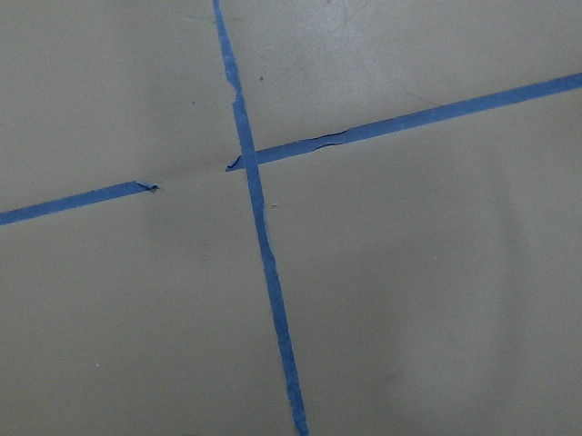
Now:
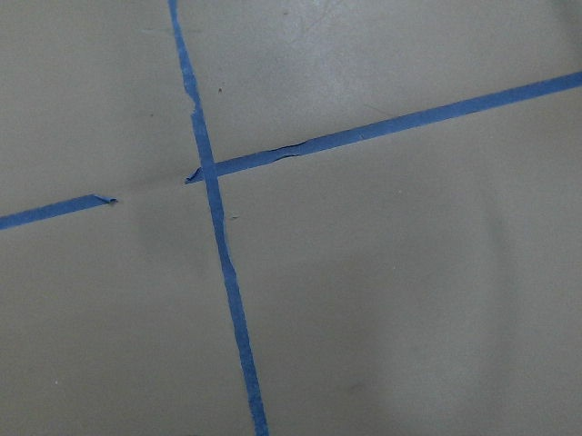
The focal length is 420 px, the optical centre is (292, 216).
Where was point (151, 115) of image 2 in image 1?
[192, 103]
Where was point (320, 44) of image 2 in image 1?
[363, 33]
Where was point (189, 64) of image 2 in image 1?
[231, 52]
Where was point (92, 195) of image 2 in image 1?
[134, 182]
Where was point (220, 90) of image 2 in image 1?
[262, 78]
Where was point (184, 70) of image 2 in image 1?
[225, 58]
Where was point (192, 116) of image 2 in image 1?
[233, 104]
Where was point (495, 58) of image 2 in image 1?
[541, 47]
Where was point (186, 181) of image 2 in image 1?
[227, 169]
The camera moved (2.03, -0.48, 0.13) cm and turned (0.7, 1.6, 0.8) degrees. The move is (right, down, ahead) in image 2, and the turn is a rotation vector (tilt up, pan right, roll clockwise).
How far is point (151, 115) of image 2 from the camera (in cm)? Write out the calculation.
Same point in image 1: (192, 103)
Lens distortion: small
Without the rotation = (192, 103) rotated by (-0.7, -1.6, -0.8) degrees = (178, 109)
Shift in x = 178 - 151 = 27 px
Pixels from centre = 178 - 292 = -114 px
Depth = (focal length * move right - pixels from centre * move ahead) / shift = (420 * 2.03 - (-114) * 0.13) / 27 = (852.6 - (-14.82)) / 27 = 867.42 / 27 = 32.1 cm
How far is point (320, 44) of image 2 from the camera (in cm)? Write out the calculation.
Same point in image 1: (363, 33)
Lens distortion: small
Without the rotation = (363, 33) rotated by (-0.7, -1.6, -0.8) degrees = (348, 39)
Shift in x = 348 - 320 = 28 px
Pixels from centre = 348 - 292 = 56 px
Depth = (focal length * move right - pixels from centre * move ahead) / shift = (420 * 2.03 - 56 * 0.13) / 28 = (852.6 - 7.28) / 28 = 845.32 / 28 = 30.2 cm
